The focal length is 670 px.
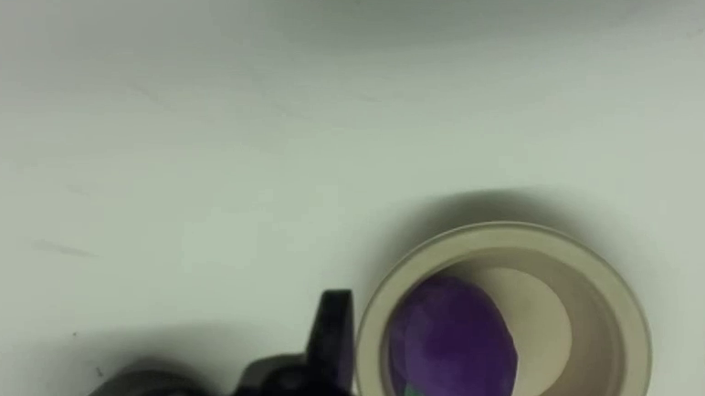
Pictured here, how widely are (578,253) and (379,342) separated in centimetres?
11.4

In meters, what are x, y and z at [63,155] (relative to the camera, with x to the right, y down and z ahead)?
(-0.164, -0.024, 0.396)

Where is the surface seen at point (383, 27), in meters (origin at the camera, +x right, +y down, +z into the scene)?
(0.017, -0.090, 0.359)

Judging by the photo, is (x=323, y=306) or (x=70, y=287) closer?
(x=323, y=306)

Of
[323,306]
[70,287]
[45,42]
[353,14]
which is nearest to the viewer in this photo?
[323,306]

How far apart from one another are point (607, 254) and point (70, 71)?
315 mm

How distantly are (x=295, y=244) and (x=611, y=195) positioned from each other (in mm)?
180

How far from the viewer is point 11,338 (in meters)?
0.425

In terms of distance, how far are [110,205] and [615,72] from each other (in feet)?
0.957

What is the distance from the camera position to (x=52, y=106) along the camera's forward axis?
0.391m

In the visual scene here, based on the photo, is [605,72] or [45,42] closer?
[605,72]

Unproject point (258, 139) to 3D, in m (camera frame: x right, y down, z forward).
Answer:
(-0.051, -0.032, 0.379)

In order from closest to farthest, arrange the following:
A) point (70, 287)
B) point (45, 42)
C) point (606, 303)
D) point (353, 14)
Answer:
1. point (606, 303)
2. point (353, 14)
3. point (45, 42)
4. point (70, 287)

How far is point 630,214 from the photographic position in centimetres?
36.1

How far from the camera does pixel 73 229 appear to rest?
1.327ft

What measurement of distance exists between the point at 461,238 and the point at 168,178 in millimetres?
171

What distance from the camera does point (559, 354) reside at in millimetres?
378

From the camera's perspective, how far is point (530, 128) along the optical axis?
0.359m

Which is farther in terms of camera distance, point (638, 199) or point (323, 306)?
point (638, 199)

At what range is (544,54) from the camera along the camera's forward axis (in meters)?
0.351

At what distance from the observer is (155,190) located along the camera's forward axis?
0.393 meters

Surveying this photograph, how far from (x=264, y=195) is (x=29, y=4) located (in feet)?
0.528

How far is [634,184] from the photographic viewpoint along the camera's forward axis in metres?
0.357
